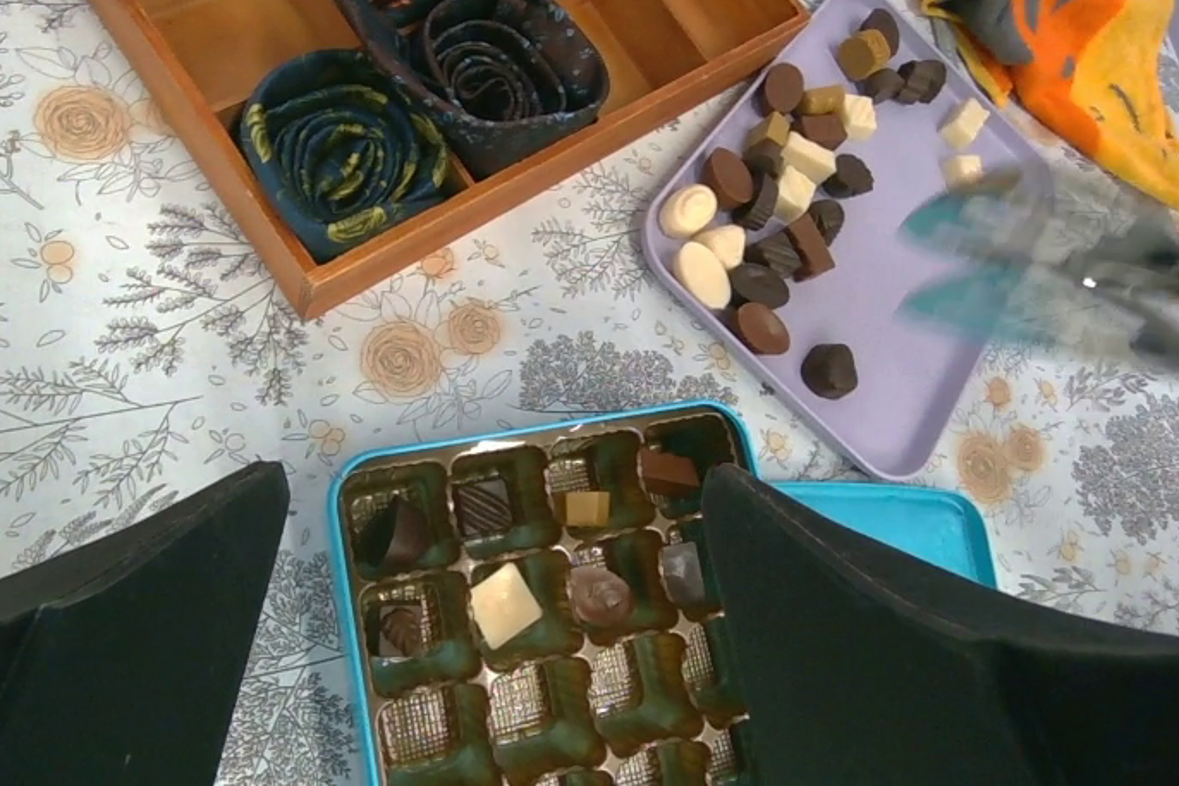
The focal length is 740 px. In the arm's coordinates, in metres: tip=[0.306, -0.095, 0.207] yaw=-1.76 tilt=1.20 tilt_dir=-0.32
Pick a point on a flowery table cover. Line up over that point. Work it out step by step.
Flowery table cover: at (48, 356)
Going straight down, the gripper lands at: (375, 541)
Error right in the picture ≈ -0.136 m
Error up in the picture ≈ 0.075 m
Picture right, in the arm's axes = (cos(yaw), sin(yaw)) = (cos(-1.76), sin(-1.76)) = (-0.188, -0.982)
Picture up, in the arm's axes = (-sin(yaw), cos(yaw)) = (0.982, -0.188)
Move = error right × picture right + error up × picture up = -0.136 × (-0.188, -0.982) + 0.075 × (0.982, -0.188) = (0.099, 0.119) m
New position = tip + move = (0.306, -0.095) + (0.099, 0.119) = (0.405, 0.024) m
Distance to move = √(0.099² + 0.119²) = 0.155 m
Lined up to begin with (within 0.02 m)? 0.155 ≥ 0.02, so no
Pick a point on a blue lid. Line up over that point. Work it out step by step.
Blue lid: at (923, 520)
Going straight down, the gripper lands at: (375, 541)
Error right in the picture ≈ 0.320 m
Error up in the picture ≈ 0.024 m
Picture right, in the arm's axes = (cos(yaw), sin(yaw)) = (cos(-1.76), sin(-1.76)) = (-0.188, -0.982)
Picture up, in the arm's axes = (-sin(yaw), cos(yaw)) = (0.982, -0.188)
Move = error right × picture right + error up × picture up = 0.320 × (-0.188, -0.982) + 0.024 × (0.982, -0.188) = (-0.037, -0.319) m
New position = tip + move = (0.306, -0.095) + (-0.037, -0.319) = (0.269, -0.414) m
Distance to move = √((-0.037)² + (-0.319)²) = 0.321 m
Lined up to begin with (within 0.02 m)? 0.321 ≥ 0.02, so no
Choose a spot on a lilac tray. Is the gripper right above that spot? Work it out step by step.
Lilac tray: at (884, 423)
Going straight down, the gripper lands at: (375, 541)
Error right in the picture ≈ 0.300 m
Error up in the picture ≈ 0.079 m
Picture right, in the arm's axes = (cos(yaw), sin(yaw)) = (cos(-1.76), sin(-1.76)) = (-0.188, -0.982)
Picture up, in the arm's axes = (-sin(yaw), cos(yaw)) = (0.982, -0.188)
Move = error right × picture right + error up × picture up = 0.300 × (-0.188, -0.982) + 0.079 × (0.982, -0.188) = (0.021, -0.309) m
New position = tip + move = (0.306, -0.095) + (0.021, -0.309) = (0.327, -0.404) m
Distance to move = √(0.021² + (-0.309)²) = 0.310 m
Lined up (within 0.02 m)? 0.310 ≥ 0.02, so no
